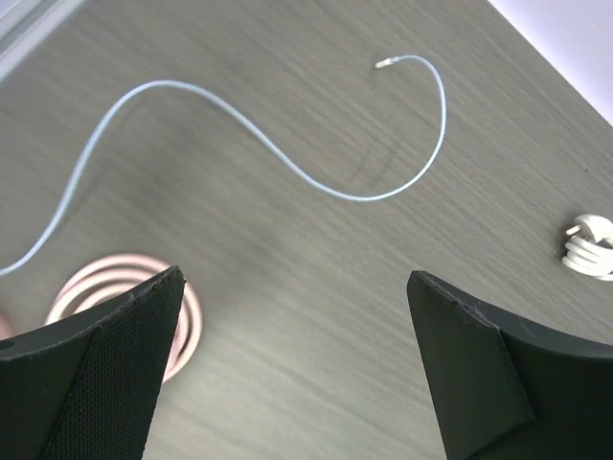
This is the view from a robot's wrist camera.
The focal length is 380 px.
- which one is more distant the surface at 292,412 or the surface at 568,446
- The surface at 292,412
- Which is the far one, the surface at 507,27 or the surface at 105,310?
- The surface at 507,27
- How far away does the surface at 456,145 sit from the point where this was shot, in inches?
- 16.0 inches
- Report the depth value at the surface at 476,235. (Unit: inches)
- 15.8 inches
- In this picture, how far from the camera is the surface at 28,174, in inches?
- 11.0 inches
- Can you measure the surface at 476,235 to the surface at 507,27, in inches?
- 10.3 inches
